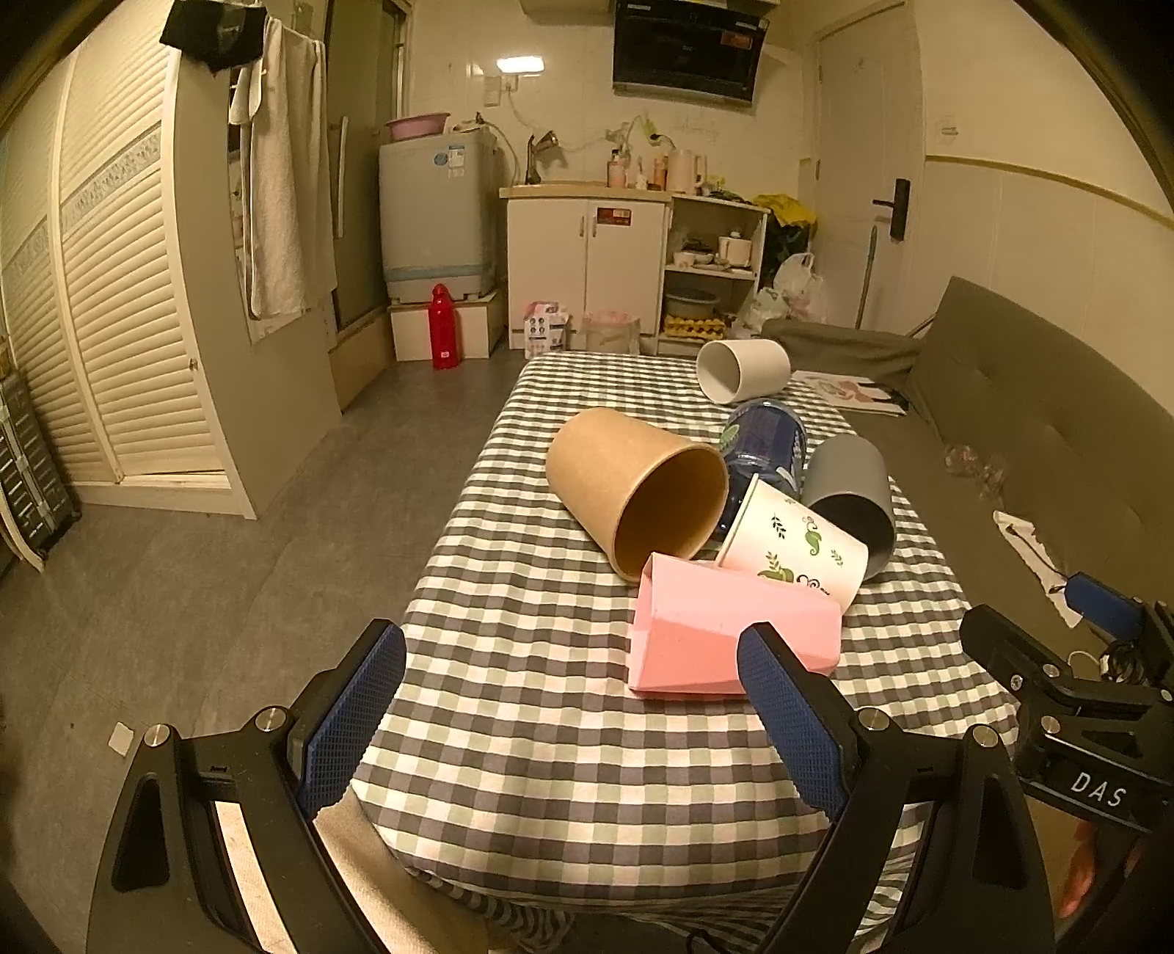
Which is the more distant of the blue can at (764,439) and the pink angular cup at (695,610)?

Probably the blue can.

I'd like to know the distance between the brown paper cup at (662,501) and the white cup at (731,369).

I'd say 10.4 in.

How wide is the brown paper cup at (662,501) where the fingers would close on it?

Close to 3.0 in.

